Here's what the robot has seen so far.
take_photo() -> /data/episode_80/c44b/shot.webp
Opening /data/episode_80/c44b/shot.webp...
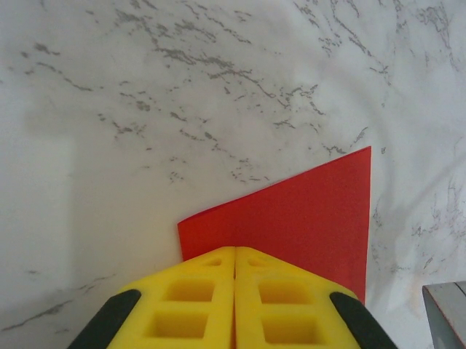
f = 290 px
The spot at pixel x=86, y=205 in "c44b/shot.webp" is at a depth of 6.4 centimeters.
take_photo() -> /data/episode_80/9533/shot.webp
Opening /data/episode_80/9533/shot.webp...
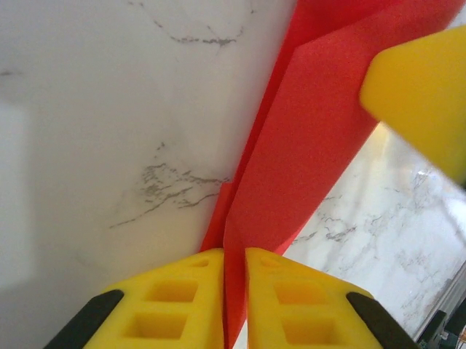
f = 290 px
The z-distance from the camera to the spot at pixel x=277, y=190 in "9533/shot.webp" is 9.1 centimeters.
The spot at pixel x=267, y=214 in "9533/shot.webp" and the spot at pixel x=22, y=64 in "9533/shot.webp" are 7.2 centimeters apart.
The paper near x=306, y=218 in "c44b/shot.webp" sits 11.2 centimeters from the camera.
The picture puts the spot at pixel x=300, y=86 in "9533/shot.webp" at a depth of 8.5 centimeters.
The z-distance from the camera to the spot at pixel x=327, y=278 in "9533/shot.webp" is 6.9 centimeters.
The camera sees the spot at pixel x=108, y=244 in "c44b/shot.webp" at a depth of 6.9 centimeters.
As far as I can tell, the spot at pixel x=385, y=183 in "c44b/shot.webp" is 14.5 centimeters from the camera.
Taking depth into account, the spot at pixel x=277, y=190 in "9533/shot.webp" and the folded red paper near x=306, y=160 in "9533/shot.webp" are 1.3 centimeters apart.
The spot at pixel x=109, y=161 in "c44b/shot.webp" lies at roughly 6.5 centimeters from the camera.
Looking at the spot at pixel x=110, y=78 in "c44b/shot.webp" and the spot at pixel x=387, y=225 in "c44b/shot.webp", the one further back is the spot at pixel x=387, y=225 in "c44b/shot.webp".
